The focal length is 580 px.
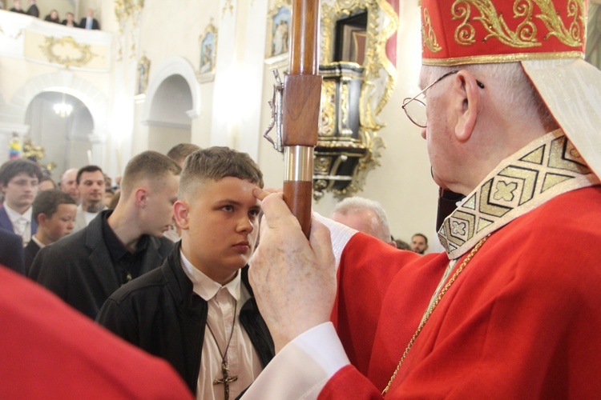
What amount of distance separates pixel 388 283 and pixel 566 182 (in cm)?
60

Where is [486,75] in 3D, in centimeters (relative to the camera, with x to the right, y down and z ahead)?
(39, -26, 123)

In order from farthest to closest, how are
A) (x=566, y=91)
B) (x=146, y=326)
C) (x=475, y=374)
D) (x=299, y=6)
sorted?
(x=146, y=326) > (x=299, y=6) > (x=566, y=91) > (x=475, y=374)

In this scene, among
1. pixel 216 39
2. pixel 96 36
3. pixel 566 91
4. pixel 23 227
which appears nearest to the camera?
pixel 566 91

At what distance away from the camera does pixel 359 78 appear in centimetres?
625

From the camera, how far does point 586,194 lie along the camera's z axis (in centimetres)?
108

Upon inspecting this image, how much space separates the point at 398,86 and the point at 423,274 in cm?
489

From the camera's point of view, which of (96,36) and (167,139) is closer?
(167,139)

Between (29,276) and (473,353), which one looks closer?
(473,353)

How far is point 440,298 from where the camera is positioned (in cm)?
126

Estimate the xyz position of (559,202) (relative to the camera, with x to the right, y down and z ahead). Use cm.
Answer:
(48, 0, 107)

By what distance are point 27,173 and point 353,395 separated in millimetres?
4532

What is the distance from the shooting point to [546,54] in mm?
1198

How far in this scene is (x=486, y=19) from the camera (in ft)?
4.12

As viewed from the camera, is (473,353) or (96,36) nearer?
(473,353)

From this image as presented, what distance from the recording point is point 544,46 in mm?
1200

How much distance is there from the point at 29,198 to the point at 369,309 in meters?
4.09

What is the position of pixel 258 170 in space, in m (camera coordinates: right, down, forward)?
(-0.15, -0.10, 2.05)

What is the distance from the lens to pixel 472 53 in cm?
125

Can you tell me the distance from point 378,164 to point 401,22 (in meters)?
1.51

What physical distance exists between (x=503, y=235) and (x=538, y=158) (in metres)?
0.17

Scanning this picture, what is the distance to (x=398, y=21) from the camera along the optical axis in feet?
20.0

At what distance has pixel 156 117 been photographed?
1252 cm
